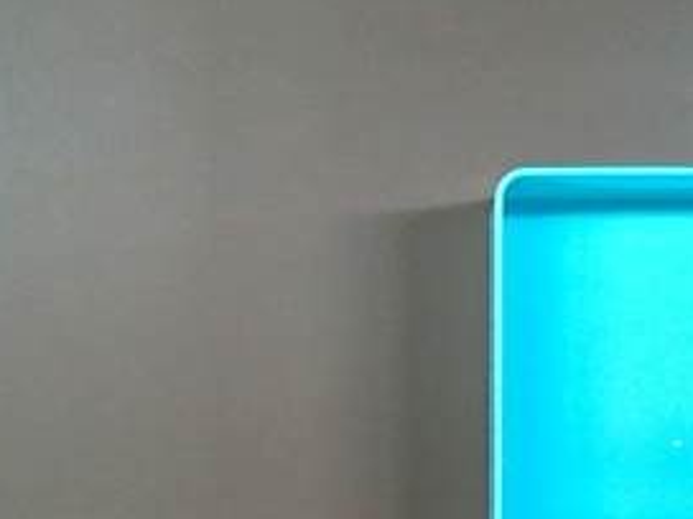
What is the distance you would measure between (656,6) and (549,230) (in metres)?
0.145

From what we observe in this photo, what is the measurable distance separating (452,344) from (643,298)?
0.384ft

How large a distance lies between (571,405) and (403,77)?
21.9 cm

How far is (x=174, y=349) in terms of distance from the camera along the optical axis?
0.590 metres

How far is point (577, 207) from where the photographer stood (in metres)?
0.580

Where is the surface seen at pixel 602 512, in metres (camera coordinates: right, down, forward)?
(0.155, 0.153, 0.582)

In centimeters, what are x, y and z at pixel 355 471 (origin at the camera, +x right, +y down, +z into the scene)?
(0.6, 12.8, 58.8)

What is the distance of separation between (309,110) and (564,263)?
0.175m

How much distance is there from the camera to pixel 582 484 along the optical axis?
0.582 metres

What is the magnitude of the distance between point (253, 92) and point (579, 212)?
204 millimetres

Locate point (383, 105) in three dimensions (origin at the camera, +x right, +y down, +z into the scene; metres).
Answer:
(0.023, -0.090, 0.584)

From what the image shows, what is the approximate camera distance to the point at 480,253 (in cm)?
58.4

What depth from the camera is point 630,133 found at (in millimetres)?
580

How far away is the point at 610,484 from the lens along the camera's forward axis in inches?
22.89

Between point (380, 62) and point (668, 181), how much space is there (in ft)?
0.591

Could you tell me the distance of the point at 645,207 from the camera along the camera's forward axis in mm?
579

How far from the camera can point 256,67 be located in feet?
1.924

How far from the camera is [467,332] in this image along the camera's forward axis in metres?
0.584
